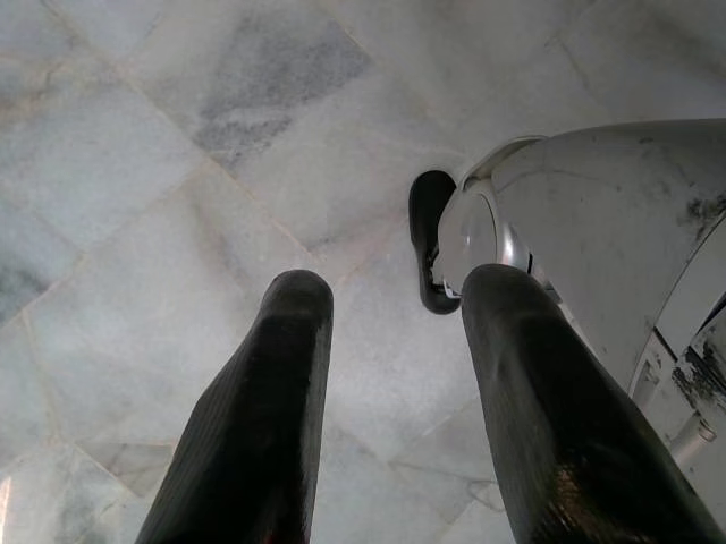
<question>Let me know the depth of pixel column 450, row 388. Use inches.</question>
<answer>About 25.4 in.</answer>
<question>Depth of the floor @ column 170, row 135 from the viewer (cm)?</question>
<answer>About 60.3 cm from the camera.</answer>
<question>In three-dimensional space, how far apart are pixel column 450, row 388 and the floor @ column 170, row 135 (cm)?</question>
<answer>Best guess: 50.8 cm.</answer>
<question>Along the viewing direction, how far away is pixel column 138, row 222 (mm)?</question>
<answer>It's about 619 mm away.</answer>
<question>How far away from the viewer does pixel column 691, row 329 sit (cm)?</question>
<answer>It's 11.3 cm away.</answer>
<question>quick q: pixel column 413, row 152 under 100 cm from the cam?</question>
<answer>Yes</answer>
